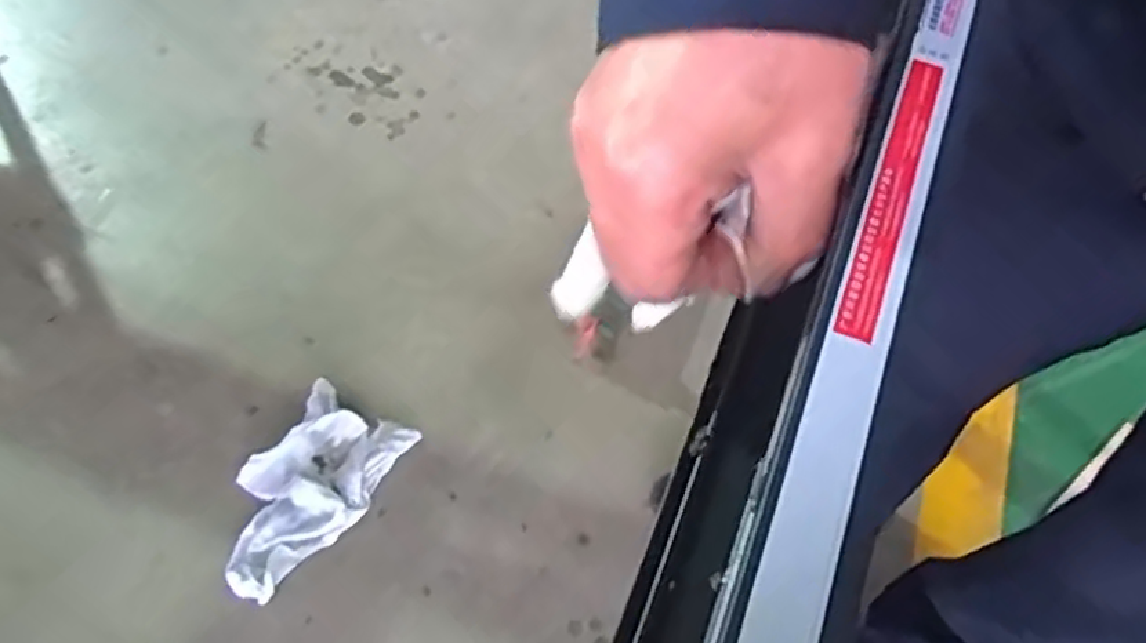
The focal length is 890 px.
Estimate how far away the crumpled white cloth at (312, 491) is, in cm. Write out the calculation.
Opposite edges: (388, 421), (234, 595)
True span ≈ 28.1 cm
Span in the image = √((388 - 234)² + (595 - 421)²) = 232 px
Distance from the camera = focal length · true span / span in the image = 890 · 28.1 / 232 = 107.8 cm
